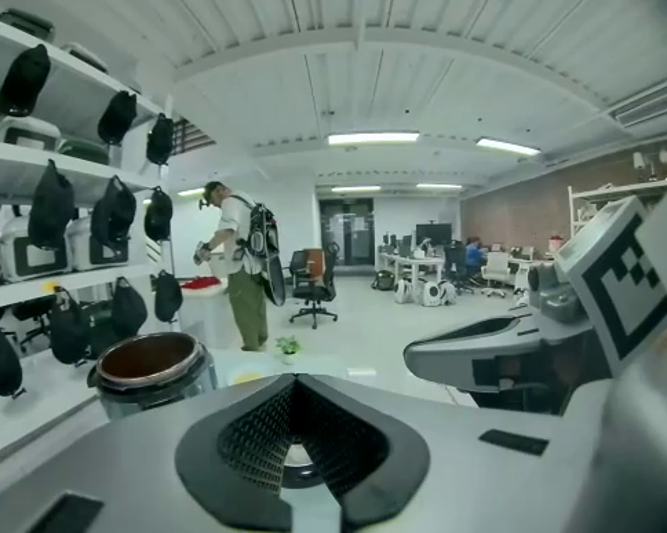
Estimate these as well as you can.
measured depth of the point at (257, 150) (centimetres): 328
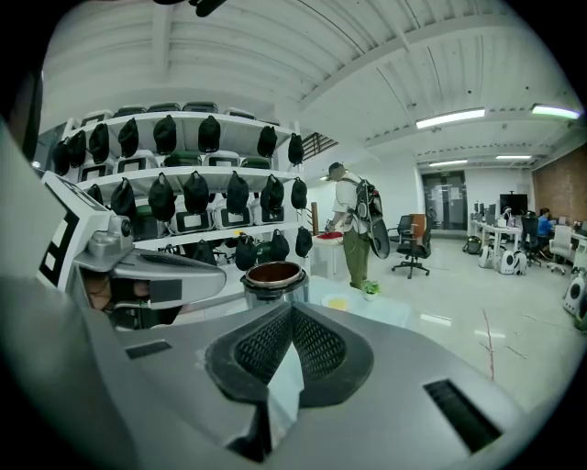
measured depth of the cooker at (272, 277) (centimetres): 63
